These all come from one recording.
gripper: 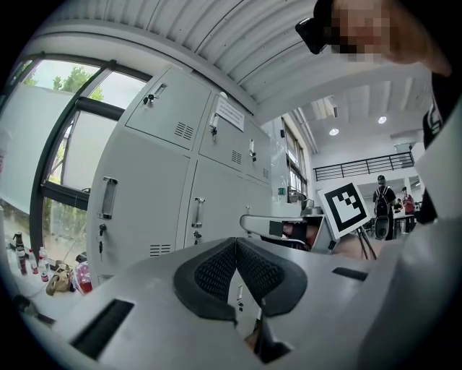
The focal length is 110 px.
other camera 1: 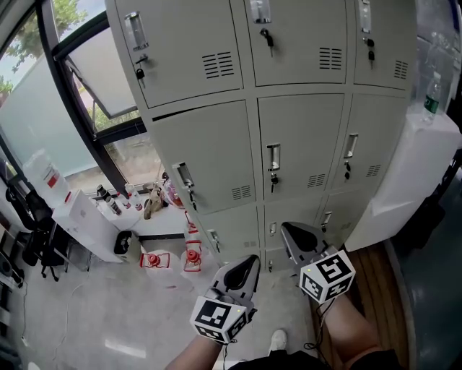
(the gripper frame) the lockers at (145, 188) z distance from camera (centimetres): 27
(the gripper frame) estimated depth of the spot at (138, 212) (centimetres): 25
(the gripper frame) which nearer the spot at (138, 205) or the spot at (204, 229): spot at (138, 205)
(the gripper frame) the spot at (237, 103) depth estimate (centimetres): 138
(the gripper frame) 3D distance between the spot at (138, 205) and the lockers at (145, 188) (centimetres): 5
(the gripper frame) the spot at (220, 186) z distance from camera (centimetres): 47
